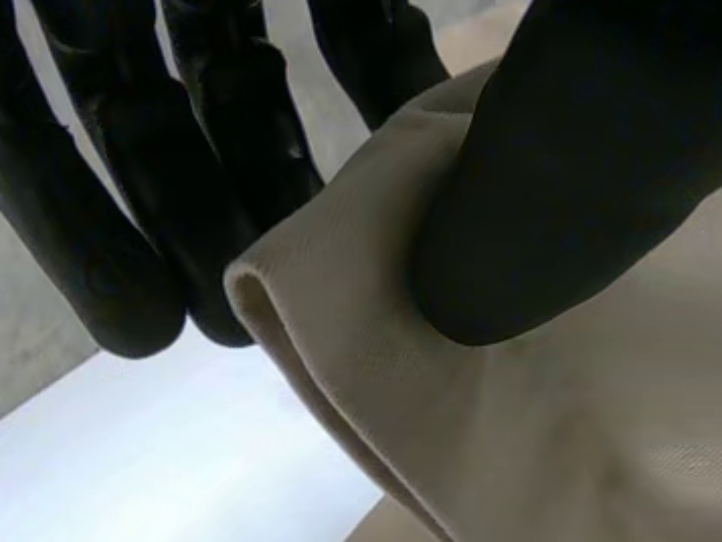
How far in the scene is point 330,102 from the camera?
2.233 ft

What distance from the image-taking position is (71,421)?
534 mm

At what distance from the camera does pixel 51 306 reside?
0.606 meters

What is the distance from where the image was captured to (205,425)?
1.493 ft

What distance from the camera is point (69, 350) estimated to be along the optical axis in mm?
615
